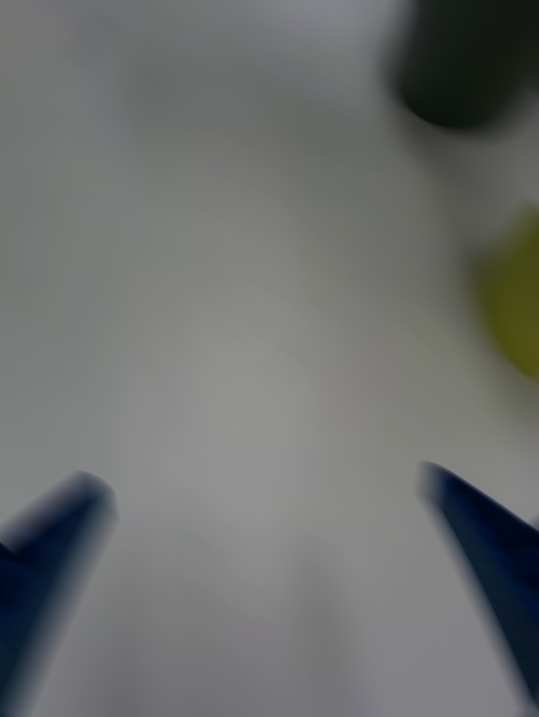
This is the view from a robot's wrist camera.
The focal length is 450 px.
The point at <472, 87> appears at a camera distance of 447 mm.
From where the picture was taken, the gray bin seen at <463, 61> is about 429 mm away.
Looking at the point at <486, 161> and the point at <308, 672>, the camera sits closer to the point at <308, 672>.
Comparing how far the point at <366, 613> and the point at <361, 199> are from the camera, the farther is the point at <361, 199>.
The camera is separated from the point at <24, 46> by 455 mm.
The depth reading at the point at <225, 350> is 350 mm.
